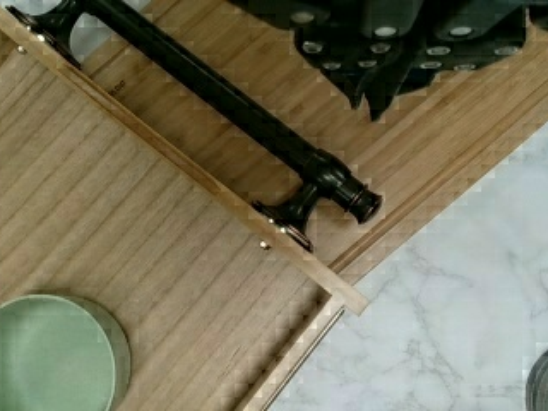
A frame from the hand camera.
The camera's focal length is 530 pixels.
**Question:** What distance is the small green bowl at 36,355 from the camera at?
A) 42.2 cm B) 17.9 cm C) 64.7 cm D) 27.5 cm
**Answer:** A

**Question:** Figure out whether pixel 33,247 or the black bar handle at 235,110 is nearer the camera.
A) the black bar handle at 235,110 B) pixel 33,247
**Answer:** A

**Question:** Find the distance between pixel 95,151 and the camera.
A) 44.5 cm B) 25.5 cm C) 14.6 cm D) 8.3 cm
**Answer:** A

